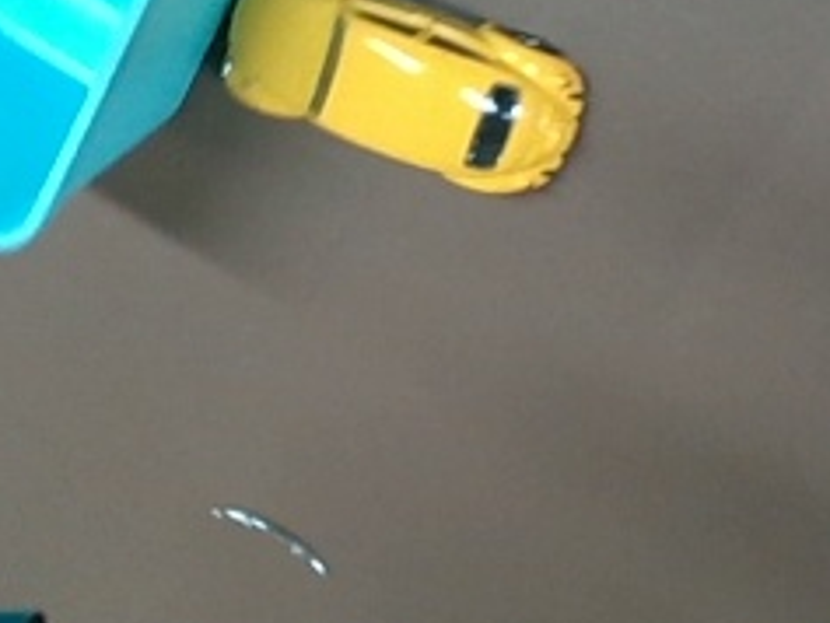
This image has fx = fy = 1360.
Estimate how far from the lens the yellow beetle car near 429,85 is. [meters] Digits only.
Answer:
0.39
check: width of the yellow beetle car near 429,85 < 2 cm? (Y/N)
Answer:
N.
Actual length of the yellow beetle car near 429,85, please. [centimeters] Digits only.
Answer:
11
